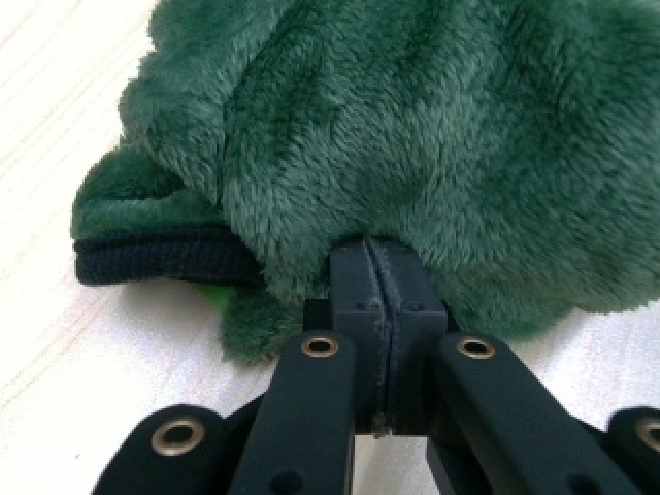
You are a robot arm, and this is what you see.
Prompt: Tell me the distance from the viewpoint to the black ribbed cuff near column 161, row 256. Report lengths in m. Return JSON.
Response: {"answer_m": 0.109}

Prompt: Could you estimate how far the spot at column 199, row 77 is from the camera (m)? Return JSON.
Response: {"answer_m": 0.097}

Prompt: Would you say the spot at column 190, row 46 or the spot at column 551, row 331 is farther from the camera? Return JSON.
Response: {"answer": "spot at column 551, row 331"}

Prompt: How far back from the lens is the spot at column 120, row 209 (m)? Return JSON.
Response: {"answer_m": 0.100}

